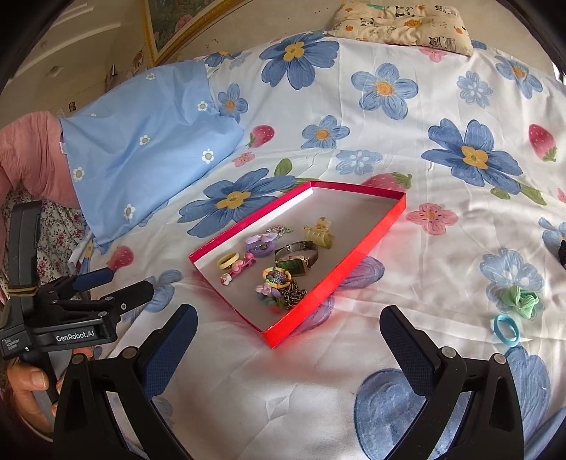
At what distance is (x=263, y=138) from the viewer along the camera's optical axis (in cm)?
69.7

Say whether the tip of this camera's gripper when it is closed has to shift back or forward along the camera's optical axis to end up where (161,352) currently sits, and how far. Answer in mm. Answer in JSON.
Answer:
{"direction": "back", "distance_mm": 62}

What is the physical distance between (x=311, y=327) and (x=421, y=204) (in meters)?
0.269

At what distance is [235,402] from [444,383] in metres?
0.148

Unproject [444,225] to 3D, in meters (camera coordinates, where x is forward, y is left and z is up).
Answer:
(0.254, -0.227, 0.024)

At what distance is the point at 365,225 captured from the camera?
11.89 inches

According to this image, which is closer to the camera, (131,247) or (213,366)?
(213,366)

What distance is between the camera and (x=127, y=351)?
6.0cm

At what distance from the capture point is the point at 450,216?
263 mm

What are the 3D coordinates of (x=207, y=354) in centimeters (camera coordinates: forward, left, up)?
(17.2, 7.4, -10.4)

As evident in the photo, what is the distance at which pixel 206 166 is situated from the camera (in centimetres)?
66.0

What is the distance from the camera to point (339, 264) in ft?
0.697

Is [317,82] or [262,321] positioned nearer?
[262,321]

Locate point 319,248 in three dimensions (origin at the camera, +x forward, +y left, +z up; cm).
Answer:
(28.8, -4.3, -0.9)

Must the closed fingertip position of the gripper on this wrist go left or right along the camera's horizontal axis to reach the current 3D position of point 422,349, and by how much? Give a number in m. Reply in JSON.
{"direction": "right", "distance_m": 0.052}

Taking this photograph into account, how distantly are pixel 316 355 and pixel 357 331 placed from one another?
0.137ft

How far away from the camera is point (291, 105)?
1.946 feet

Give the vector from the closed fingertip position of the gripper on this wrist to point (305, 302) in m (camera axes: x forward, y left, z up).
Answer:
(0.062, -0.015, -0.018)

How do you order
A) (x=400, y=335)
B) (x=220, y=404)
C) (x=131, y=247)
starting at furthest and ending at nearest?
1. (x=131, y=247)
2. (x=220, y=404)
3. (x=400, y=335)

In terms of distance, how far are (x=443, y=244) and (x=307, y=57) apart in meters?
0.618

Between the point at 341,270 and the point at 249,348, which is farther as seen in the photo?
the point at 341,270

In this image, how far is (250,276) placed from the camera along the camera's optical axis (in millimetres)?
282

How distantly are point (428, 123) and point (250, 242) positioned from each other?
0.533 m

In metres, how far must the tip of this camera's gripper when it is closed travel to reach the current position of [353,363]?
0.079

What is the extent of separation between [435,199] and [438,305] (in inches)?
8.44

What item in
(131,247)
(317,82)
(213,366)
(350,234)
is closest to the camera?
(213,366)

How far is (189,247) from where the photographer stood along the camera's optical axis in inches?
14.65
